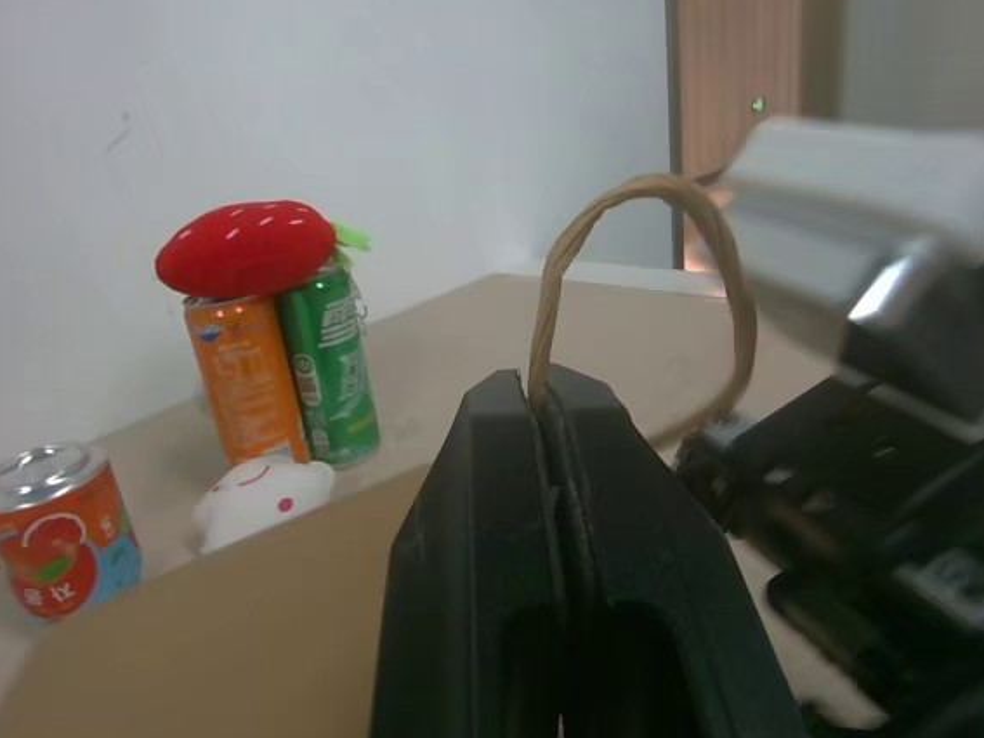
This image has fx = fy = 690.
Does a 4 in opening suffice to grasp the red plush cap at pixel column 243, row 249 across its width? yes
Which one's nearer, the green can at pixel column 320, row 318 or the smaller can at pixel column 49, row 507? the smaller can
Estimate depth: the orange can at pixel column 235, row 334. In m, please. 0.445 m
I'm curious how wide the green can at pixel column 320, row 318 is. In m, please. 0.050 m
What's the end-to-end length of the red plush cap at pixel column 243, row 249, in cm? 11.1 cm
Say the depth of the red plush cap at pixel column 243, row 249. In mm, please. 430 mm
